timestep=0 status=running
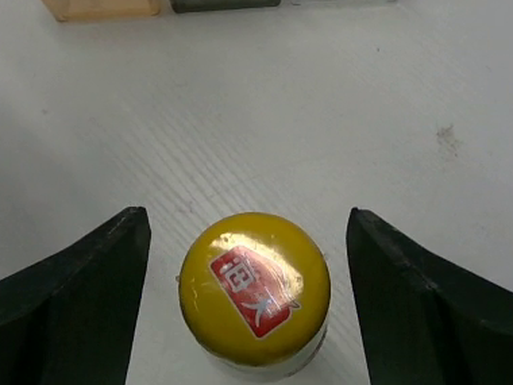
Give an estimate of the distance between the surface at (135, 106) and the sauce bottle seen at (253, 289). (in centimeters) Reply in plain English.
Straight-line distance, the surface at (135, 106) to the sauce bottle seen at (253, 289): 23.9cm.
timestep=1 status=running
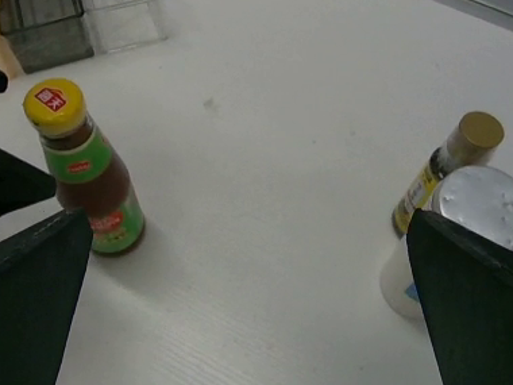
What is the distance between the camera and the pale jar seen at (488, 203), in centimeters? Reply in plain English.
From where the picture was taken, the pale jar seen at (488, 203) is about 31.4cm away.
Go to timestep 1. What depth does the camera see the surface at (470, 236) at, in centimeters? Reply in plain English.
The z-distance from the camera to the surface at (470, 236) is 11.8cm.
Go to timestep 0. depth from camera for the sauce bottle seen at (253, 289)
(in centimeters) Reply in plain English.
The range from the camera to the sauce bottle seen at (253, 289) is 11.5cm.
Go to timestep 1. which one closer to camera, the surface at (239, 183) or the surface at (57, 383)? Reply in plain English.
For the surface at (239, 183) versus the surface at (57, 383), closer to the camera is the surface at (57, 383).
